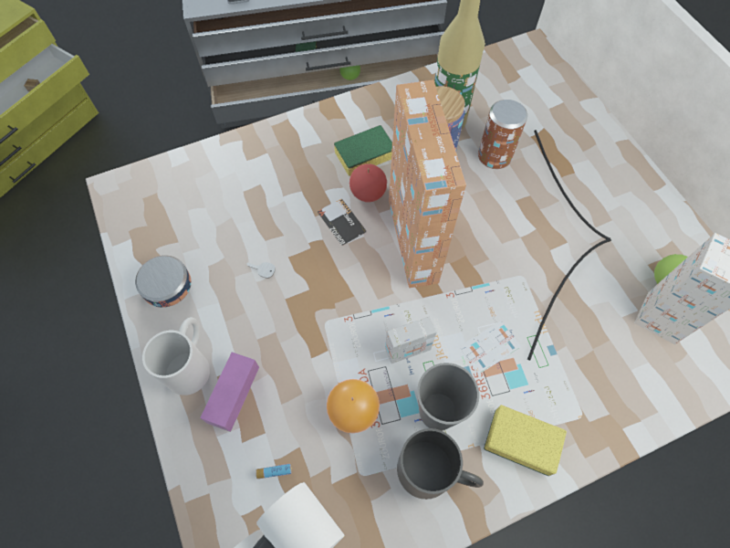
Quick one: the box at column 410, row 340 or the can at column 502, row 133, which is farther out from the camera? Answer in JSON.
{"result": "can"}
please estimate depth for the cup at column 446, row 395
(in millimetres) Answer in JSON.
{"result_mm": 844}
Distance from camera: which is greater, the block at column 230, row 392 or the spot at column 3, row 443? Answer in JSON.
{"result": "spot at column 3, row 443"}
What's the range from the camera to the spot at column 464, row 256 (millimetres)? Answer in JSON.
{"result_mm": 960}
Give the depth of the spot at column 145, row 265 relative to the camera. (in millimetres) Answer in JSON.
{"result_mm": 914}
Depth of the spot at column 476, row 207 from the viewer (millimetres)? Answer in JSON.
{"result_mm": 1005}
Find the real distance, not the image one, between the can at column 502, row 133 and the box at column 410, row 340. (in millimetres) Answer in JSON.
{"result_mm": 411}
